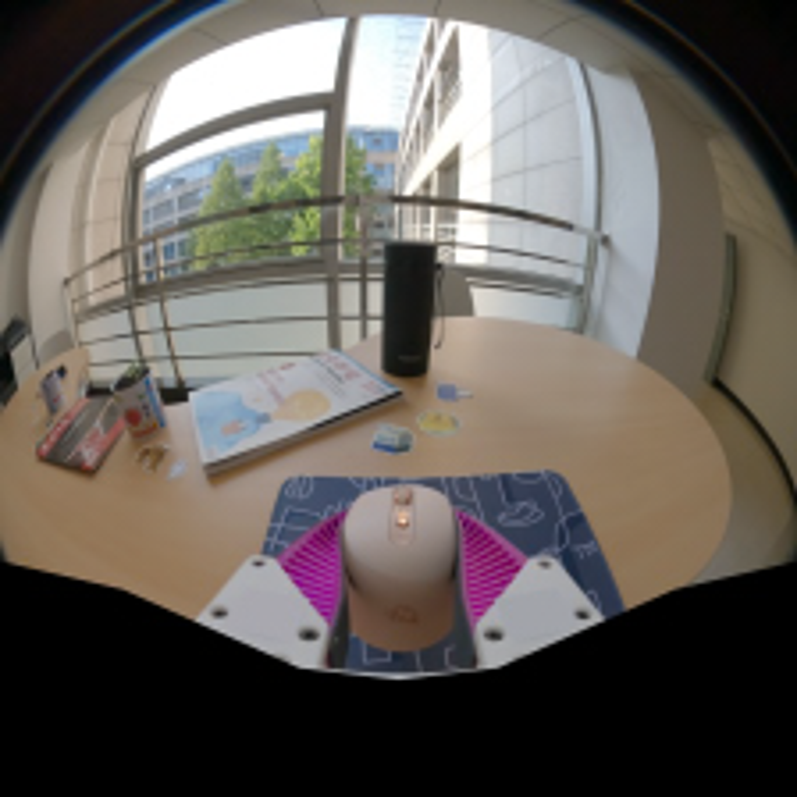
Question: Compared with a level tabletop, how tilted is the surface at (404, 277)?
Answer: 90°

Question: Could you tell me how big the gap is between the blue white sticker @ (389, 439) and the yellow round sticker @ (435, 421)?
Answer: 2 centimetres

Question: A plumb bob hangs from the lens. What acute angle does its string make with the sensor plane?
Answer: 32°

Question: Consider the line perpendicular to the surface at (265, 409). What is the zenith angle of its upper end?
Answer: 0°

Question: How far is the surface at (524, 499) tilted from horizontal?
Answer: 0°

